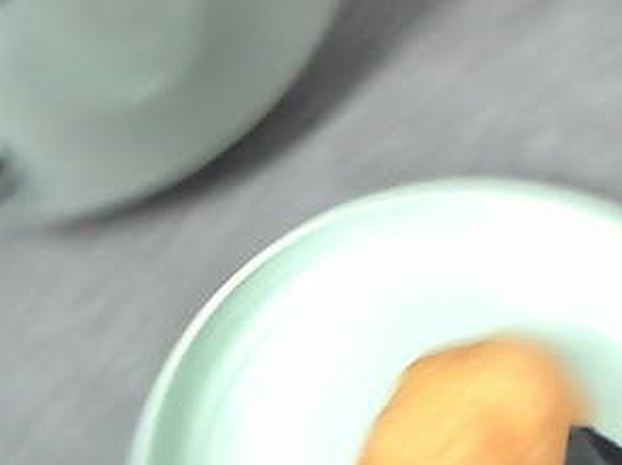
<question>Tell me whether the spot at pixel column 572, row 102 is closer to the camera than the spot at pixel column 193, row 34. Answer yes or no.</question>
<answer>No.</answer>
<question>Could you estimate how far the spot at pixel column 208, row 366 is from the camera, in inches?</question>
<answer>About 12.5 inches.</answer>
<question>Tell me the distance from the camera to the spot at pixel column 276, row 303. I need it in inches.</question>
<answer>About 12.7 inches.</answer>
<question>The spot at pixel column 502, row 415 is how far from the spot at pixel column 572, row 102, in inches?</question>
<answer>About 5.5 inches.</answer>
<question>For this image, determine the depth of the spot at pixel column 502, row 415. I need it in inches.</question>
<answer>About 9.9 inches.</answer>
